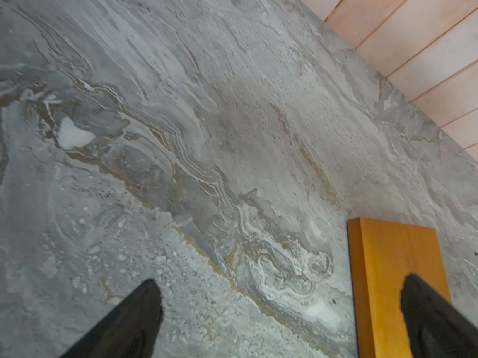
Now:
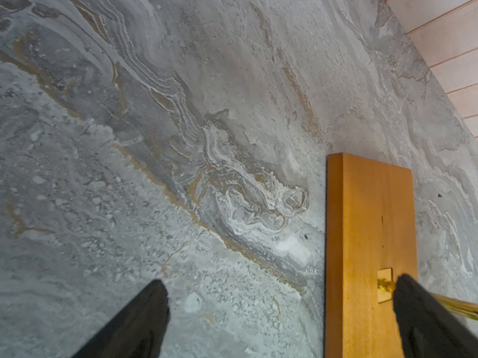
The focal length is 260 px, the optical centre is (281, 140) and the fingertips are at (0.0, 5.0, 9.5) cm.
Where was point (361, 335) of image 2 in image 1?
out of view
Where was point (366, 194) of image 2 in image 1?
[388, 256]
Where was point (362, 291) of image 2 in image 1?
out of view
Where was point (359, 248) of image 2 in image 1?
[388, 312]
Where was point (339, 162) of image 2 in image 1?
[357, 226]
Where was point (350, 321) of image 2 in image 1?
out of view
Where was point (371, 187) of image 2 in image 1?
[392, 248]
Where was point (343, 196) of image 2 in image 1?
[364, 259]
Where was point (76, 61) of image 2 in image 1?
[148, 167]
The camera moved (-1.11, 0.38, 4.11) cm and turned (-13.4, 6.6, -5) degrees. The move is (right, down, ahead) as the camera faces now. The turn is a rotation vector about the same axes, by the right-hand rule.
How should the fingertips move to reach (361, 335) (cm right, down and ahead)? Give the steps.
In image 1: out of view, so can't triangulate
Depth by eye ≈ 20.4 cm
Right of the camera ≈ 6.3 cm
Down from the camera ≈ 14.3 cm
From the fingertips = (right, down, depth) - fingertips = (6.3, 14.3, 20.4) - (0.0, 5.0, 9.5) = (6.3, 9.3, 10.9) cm
Between the fingers? no
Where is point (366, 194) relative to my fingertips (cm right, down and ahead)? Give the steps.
In image 1: (388, 256)
Lens distortion: small, but non-square pixels can throw off triangulation
Depth by eye ≈ 23.3 cm
Right of the camera ≈ 7.7 cm
Down from the camera ≈ 4.5 cm
From the fingertips = (right, down, depth) - fingertips = (7.7, 4.5, 23.3) - (0.0, 5.0, 9.5) = (7.7, -0.5, 13.8) cm
Between the fingers? no
